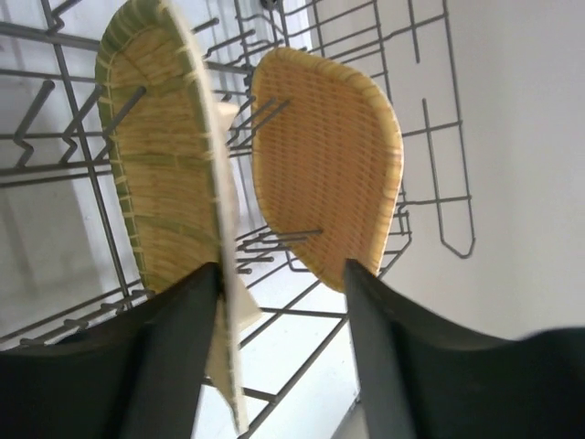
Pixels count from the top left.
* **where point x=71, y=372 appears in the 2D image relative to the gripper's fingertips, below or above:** below
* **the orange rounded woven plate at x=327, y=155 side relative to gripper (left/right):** right
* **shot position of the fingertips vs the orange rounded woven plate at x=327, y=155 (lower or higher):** lower
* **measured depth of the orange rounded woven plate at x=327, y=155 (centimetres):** 31.4
